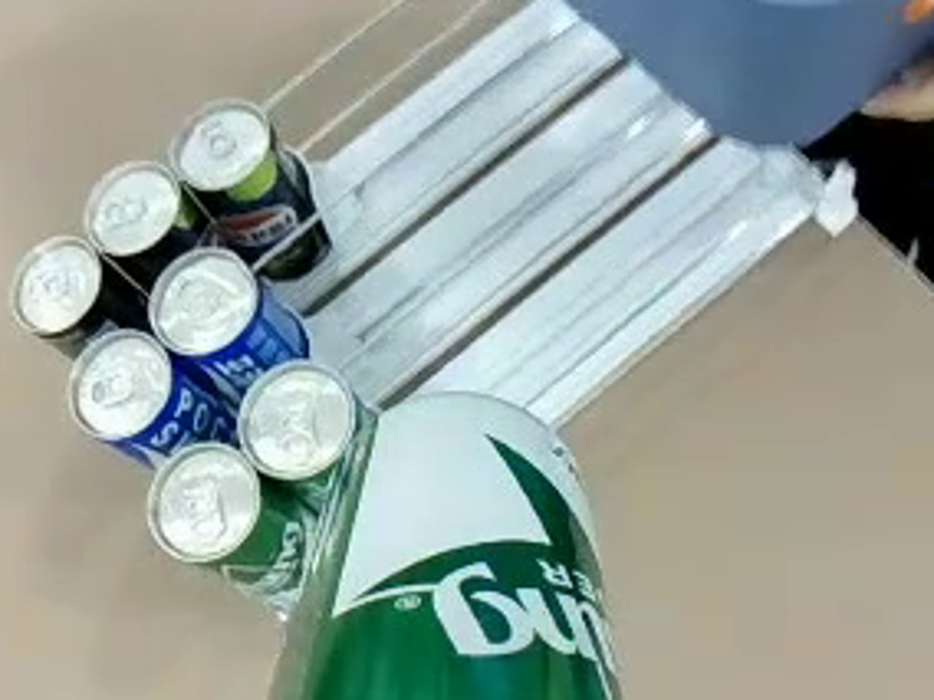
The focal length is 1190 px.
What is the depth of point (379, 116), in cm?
68.6
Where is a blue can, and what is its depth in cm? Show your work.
Position in the image: (215, 313)
Opposite edges: (188, 360), (262, 286)
Apparent size = √((262 − 188)² + (360 − 286)²) = 105 px
Actual size ≈ 4.6 cm
Distance = focal length × actual size / apparent size = 1190 × 4.6 / 105 = 52.1 cm
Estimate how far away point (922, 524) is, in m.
0.556
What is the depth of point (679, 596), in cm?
57.7
